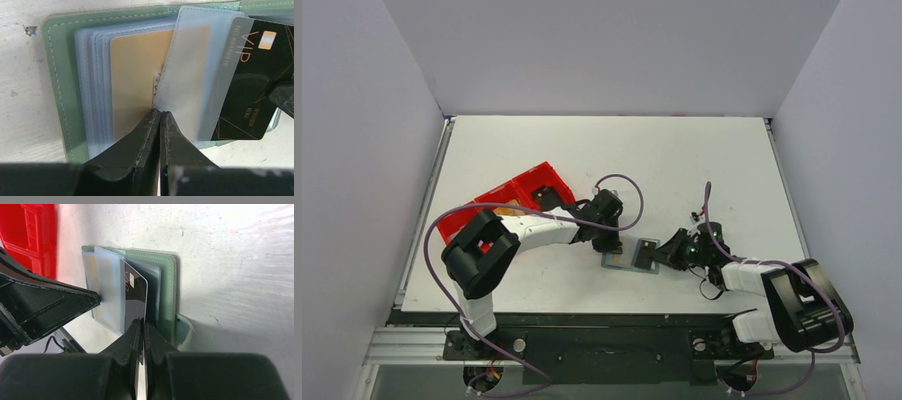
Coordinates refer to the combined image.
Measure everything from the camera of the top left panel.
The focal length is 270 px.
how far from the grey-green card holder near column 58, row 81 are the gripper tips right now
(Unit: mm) 55 mm
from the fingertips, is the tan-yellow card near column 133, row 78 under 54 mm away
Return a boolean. True
